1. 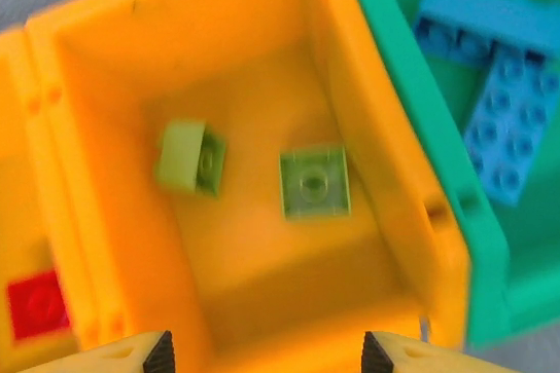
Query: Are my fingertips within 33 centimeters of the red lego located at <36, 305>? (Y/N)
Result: Y
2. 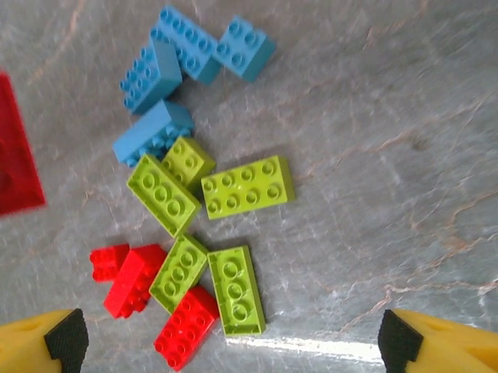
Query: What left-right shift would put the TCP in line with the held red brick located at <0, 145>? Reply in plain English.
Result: 10.3 centimeters left, approximately.
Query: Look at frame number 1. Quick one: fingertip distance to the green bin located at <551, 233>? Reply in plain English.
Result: That's about 16.8 centimeters.
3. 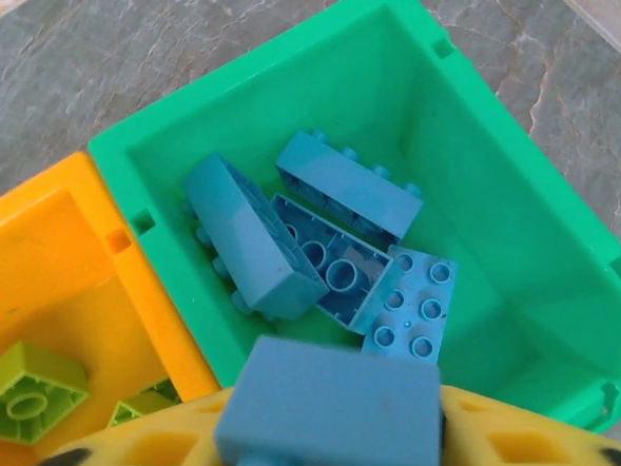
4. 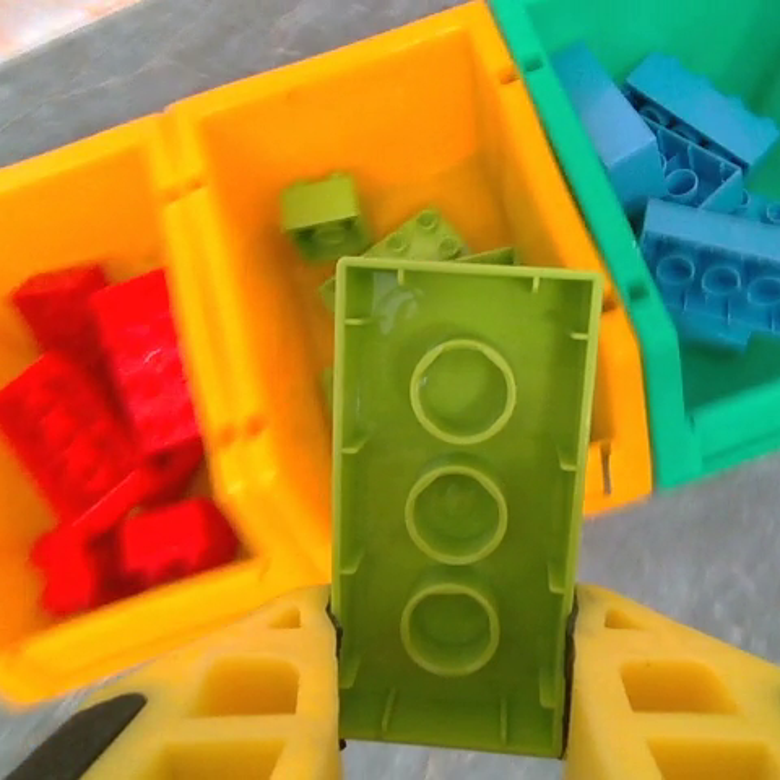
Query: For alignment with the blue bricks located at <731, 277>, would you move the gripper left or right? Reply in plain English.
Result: Pretty sure it's right.
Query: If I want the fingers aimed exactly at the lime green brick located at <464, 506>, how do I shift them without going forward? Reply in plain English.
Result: Adjust 0.0 centimeters left and 2.0 centimeters up.
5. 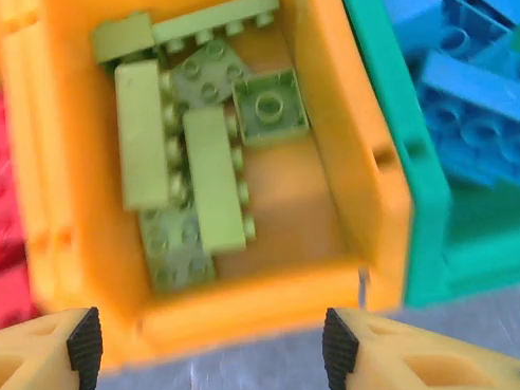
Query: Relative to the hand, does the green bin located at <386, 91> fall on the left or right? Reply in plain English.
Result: The green bin located at <386, 91>? right.
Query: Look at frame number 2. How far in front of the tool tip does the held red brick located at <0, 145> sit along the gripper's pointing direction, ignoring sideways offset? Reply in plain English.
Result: Roughly 7.3 centimeters ahead of the tips.
